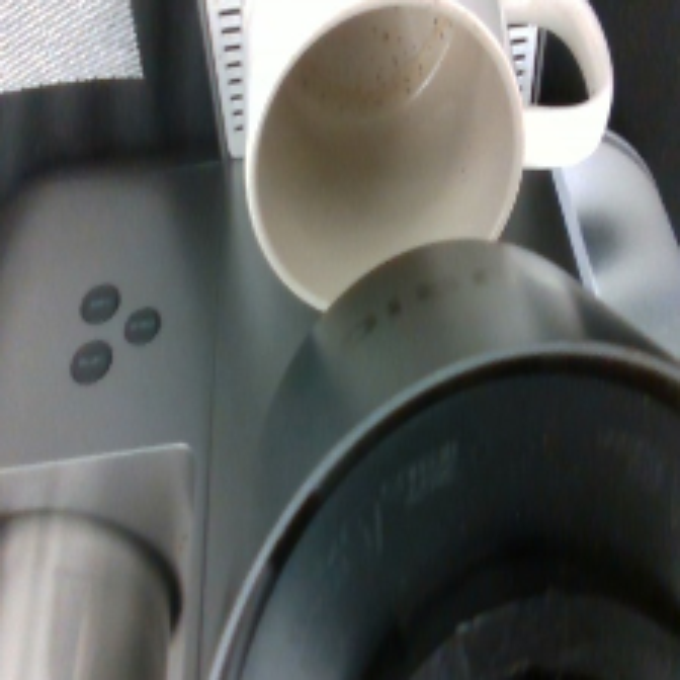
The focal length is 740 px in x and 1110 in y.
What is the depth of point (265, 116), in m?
0.238
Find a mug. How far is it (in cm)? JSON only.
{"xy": [377, 132], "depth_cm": 33.0}
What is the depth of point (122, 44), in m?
0.346
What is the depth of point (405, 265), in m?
0.150
